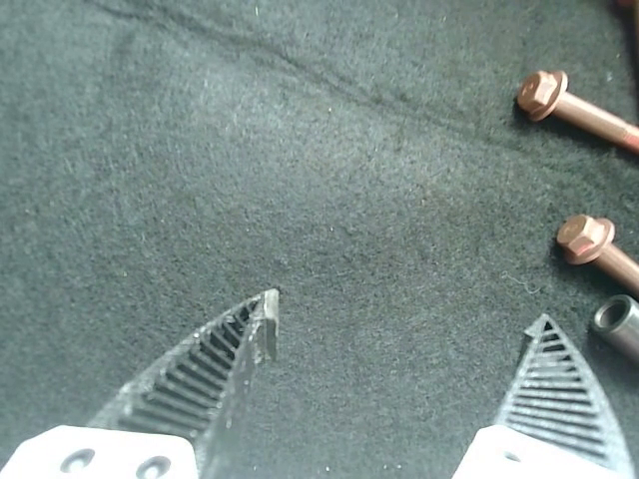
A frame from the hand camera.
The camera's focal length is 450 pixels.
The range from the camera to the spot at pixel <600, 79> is 7.5 in.
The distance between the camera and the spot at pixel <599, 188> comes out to 7.0 in.
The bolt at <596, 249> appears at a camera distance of 6.0 in.
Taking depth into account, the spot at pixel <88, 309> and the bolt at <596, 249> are 6.5 in apart.
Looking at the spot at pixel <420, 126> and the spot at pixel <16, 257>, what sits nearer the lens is the spot at pixel <16, 257>.
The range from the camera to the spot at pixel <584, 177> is 7.0 in.
